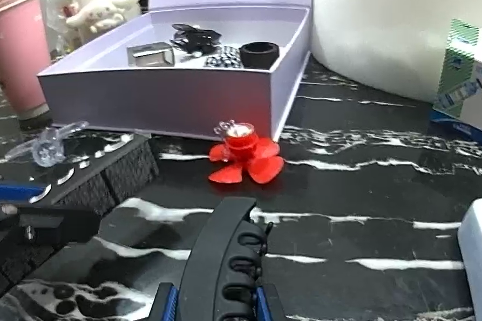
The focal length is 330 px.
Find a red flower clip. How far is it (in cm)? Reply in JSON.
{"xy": [243, 150], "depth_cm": 20.4}
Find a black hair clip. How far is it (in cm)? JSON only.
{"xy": [198, 42], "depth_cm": 36.9}
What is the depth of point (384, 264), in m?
0.155
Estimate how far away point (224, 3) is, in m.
0.368
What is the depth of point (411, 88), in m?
0.270
